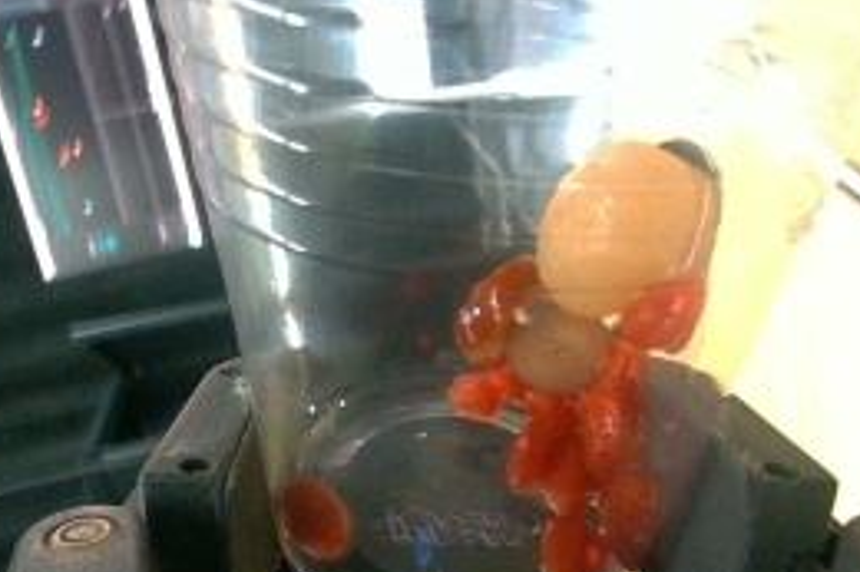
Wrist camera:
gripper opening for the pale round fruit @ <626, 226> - 1.6 cm.
